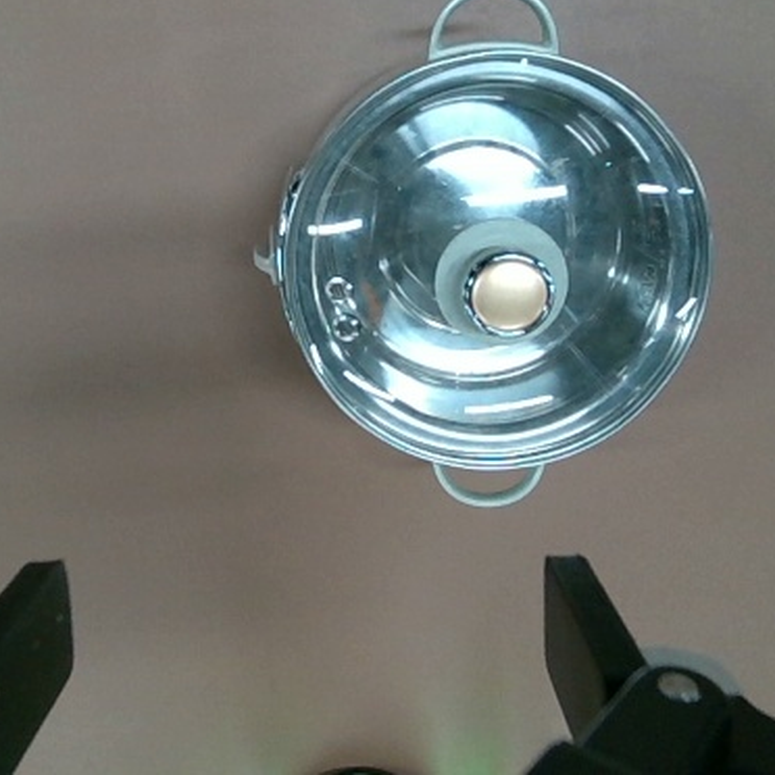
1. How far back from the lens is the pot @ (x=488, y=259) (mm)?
Looks like 412 mm.
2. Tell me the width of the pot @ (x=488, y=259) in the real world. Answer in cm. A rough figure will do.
Around 25 cm across.
